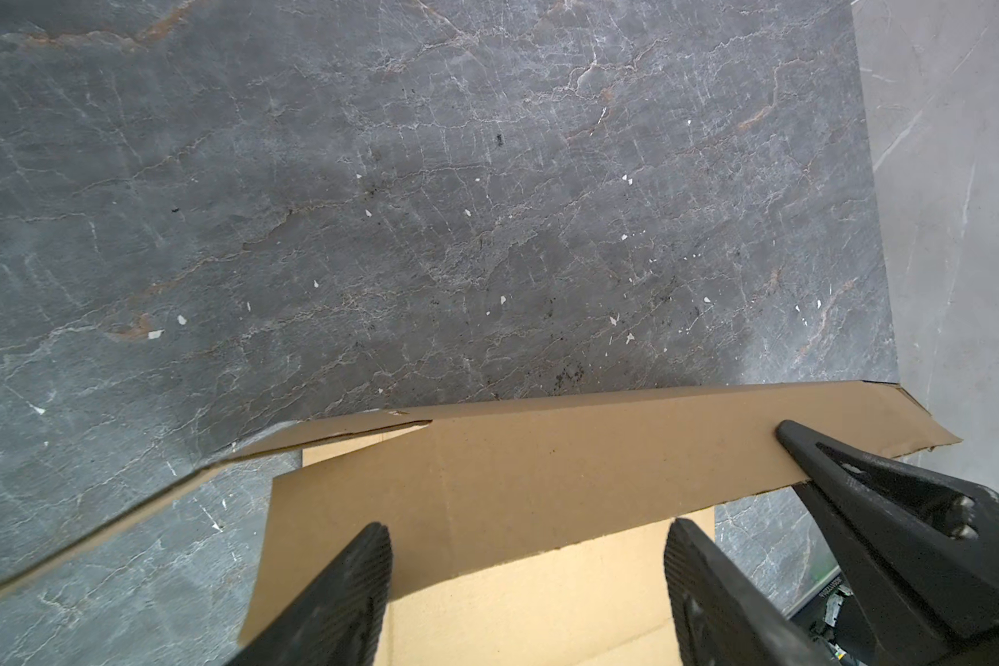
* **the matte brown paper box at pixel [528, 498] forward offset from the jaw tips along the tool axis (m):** 0.024
